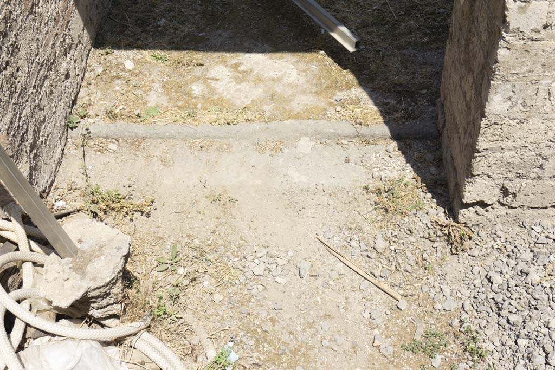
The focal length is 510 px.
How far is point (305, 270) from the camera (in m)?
3.693
